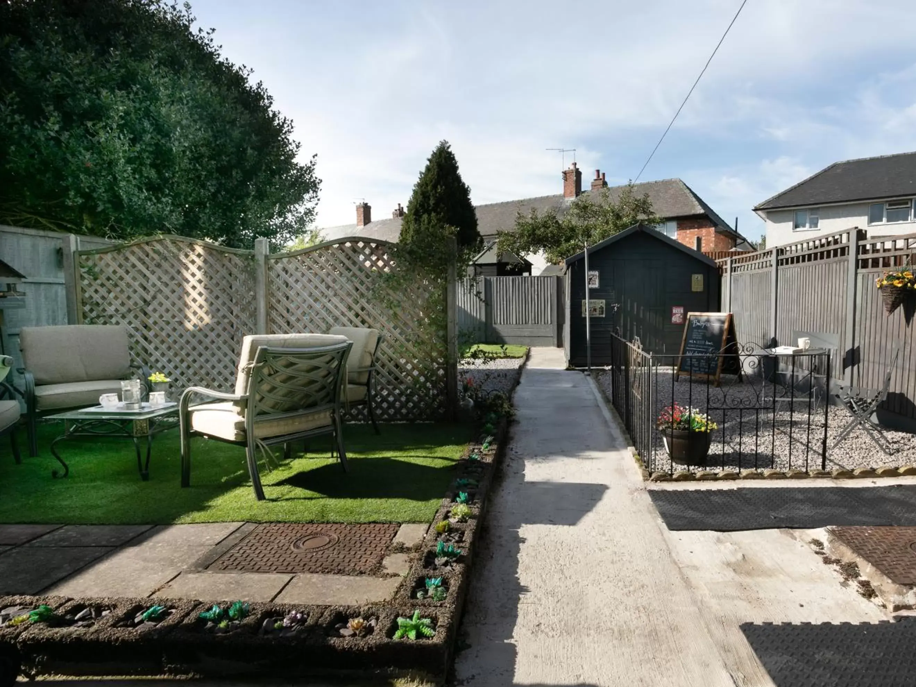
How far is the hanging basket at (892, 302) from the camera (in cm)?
558.2
